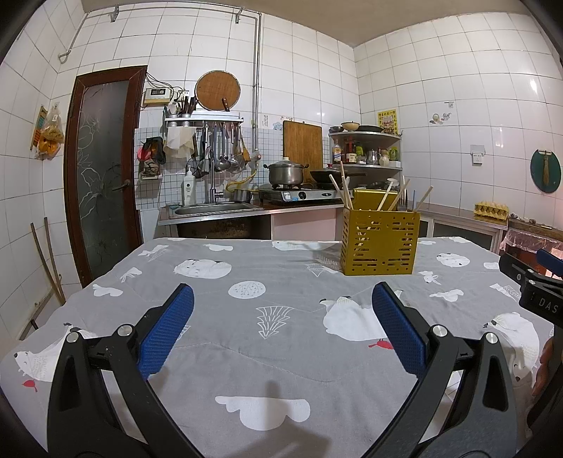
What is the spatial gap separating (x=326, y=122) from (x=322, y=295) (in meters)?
2.087

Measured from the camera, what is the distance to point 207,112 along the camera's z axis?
142.6 cm

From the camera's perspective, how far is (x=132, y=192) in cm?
130.4

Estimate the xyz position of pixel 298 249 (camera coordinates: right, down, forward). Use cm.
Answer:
(4.4, 6.4, 54.2)

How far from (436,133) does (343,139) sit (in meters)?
0.973

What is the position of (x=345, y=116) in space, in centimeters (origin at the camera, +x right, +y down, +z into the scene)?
(70.9, -120.5, 215.0)

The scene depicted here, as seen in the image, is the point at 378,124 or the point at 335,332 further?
the point at 378,124

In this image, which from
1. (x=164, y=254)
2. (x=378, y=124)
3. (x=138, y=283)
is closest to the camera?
(x=138, y=283)

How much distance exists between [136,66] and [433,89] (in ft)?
8.533

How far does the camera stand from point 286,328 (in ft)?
0.836

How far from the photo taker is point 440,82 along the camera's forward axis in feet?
4.270

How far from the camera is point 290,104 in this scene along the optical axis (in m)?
1.798

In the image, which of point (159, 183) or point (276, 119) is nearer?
point (159, 183)

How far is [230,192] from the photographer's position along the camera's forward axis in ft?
5.292

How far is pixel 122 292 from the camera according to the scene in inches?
11.14

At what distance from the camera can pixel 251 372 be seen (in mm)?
179

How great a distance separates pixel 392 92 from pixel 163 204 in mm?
2461

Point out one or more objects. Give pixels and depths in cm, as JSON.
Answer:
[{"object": "table", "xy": [246, 352], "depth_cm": 20.9}, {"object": "yellow utensil holder", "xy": [380, 242], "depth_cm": 39.2}]
